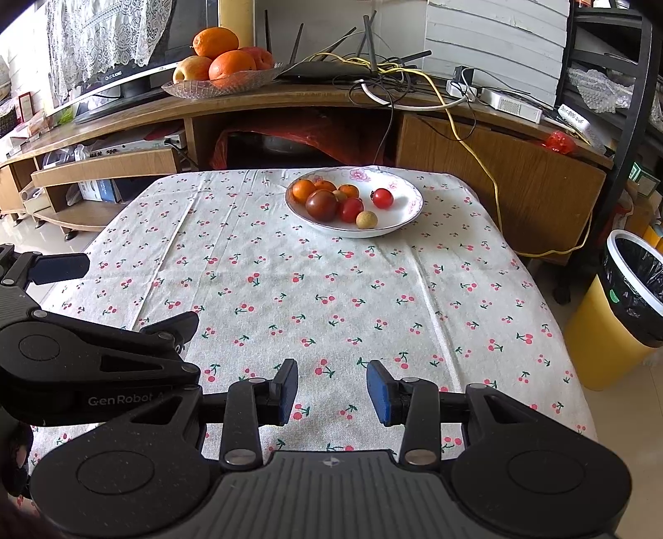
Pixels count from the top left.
Locate a cherry-print tablecloth and estimate the distance from the camera (meters). -> x=332, y=290, 0.312 meters
Give a pixel on a wooden TV stand, and its distance along the optical axis in meters. -> x=290, y=100, 0.438 meters
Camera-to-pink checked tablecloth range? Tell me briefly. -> I can't spot any pink checked tablecloth.
